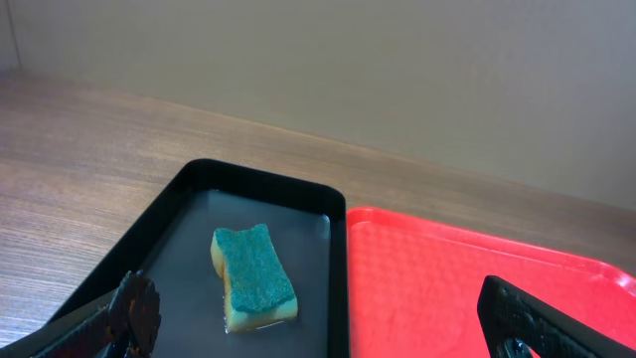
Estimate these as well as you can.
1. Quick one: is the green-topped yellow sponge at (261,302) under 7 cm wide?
Yes.
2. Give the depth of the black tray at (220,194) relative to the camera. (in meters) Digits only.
0.390
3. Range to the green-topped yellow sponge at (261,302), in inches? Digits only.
9.8
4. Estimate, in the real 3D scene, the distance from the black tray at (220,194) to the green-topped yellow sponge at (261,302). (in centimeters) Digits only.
17.8
